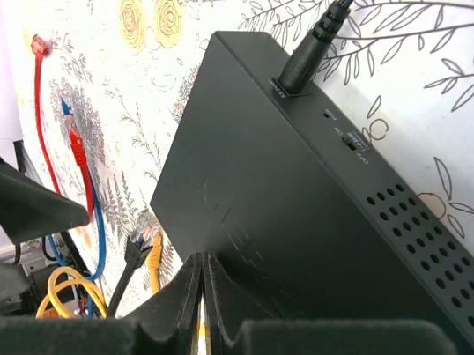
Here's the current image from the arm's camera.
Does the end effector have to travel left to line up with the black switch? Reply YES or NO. NO
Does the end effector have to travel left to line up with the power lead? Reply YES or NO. NO
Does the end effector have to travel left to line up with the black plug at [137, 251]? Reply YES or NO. YES
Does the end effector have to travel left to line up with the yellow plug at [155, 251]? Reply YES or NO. YES
